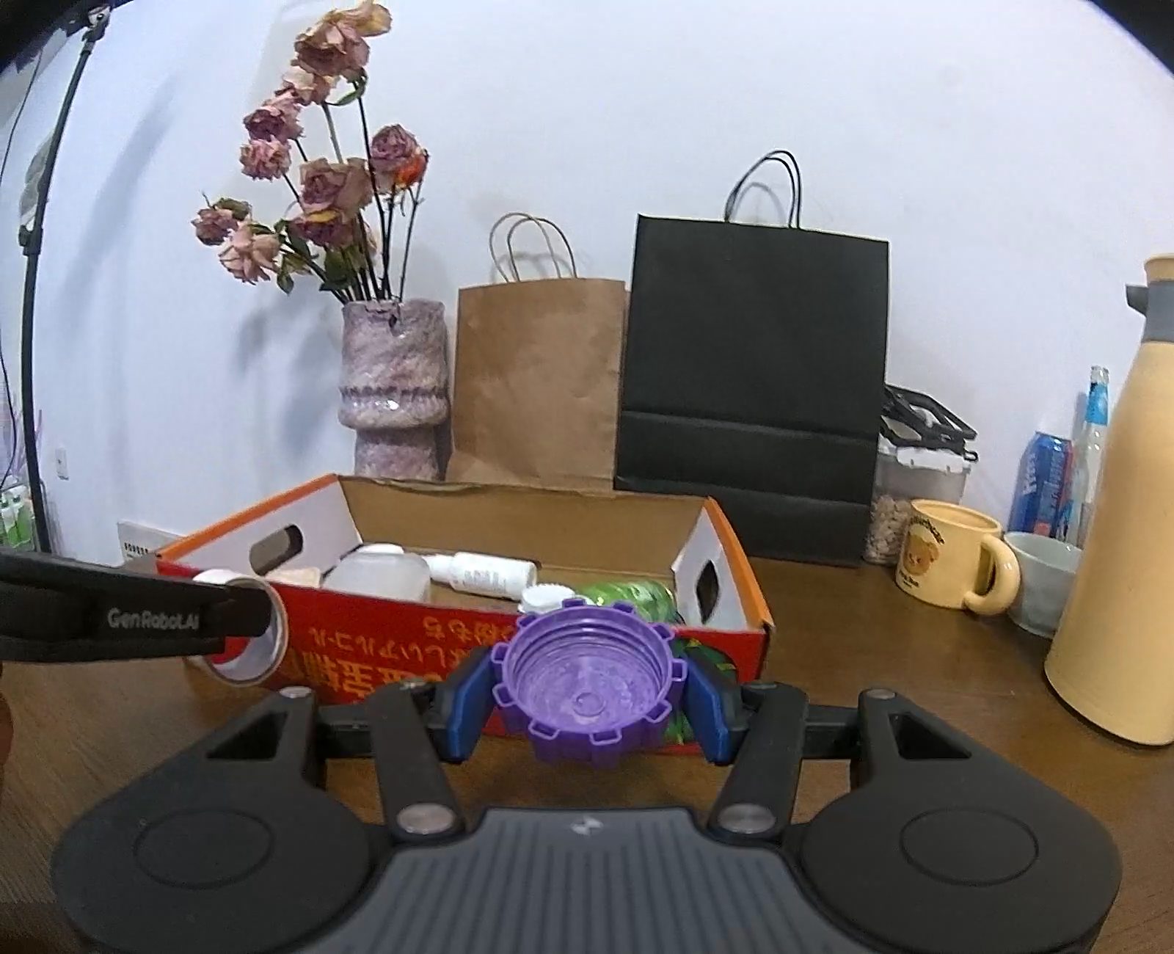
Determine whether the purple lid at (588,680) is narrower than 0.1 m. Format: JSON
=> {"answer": true}
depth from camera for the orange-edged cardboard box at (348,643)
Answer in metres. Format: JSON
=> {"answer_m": 0.237}
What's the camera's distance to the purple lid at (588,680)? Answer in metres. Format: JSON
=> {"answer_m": 0.143}
